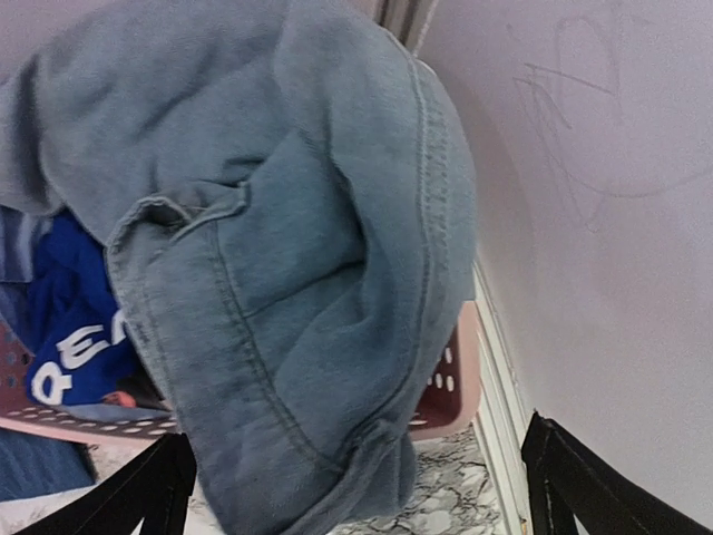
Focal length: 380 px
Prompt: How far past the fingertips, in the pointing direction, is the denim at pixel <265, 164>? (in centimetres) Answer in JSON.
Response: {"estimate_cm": 9.4}

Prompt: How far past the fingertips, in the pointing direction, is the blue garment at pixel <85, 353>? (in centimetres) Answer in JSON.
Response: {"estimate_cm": 6.5}

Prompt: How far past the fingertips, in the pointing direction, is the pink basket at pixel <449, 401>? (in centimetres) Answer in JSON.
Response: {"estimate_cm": 6.8}

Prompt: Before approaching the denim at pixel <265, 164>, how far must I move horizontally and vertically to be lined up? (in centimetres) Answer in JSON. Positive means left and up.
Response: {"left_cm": 3.4, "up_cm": 5.8}

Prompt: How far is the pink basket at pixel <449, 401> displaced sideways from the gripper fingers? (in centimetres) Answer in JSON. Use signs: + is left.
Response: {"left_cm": -4.9}

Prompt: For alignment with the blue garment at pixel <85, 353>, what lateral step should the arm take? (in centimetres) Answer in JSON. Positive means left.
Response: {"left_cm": 13.5}

